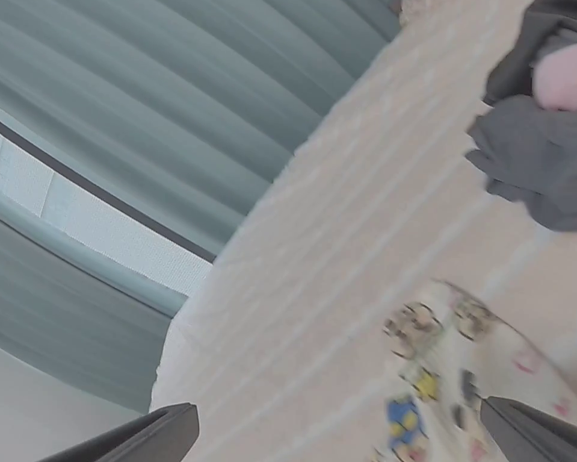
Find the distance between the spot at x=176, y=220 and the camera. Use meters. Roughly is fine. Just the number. 1.5
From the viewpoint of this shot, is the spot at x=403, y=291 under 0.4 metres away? Yes
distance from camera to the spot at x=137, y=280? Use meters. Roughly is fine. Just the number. 1.6
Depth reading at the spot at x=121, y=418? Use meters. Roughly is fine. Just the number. 2.0
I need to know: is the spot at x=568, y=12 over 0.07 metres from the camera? Yes
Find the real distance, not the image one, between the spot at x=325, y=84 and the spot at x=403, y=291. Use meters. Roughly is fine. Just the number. 1.1
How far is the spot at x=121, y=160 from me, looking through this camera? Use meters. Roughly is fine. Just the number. 1.3
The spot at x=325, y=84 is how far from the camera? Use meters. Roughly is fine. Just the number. 1.2
